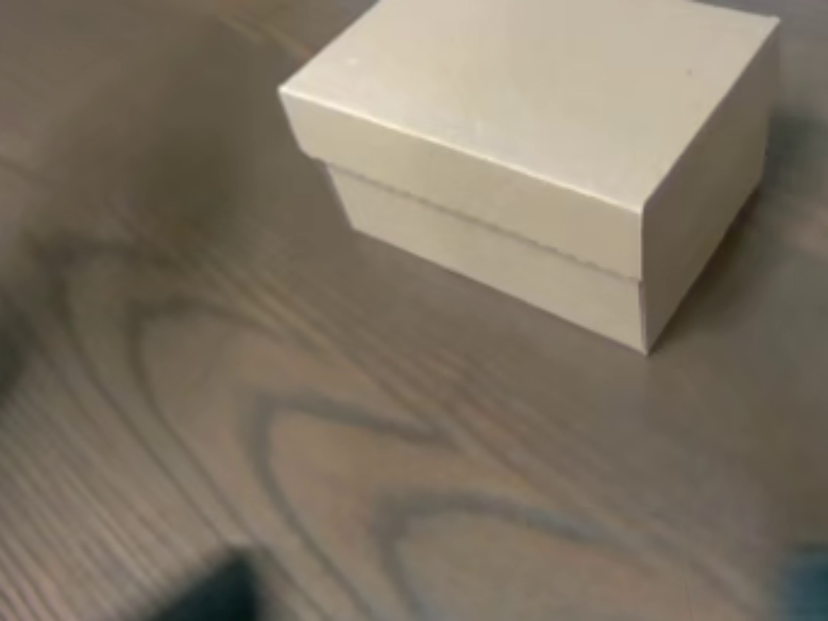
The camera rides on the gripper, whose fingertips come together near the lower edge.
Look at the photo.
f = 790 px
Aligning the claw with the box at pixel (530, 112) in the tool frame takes 0.003 m to the right and 0.012 m up.
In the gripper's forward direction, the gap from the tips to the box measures 0.266 m.
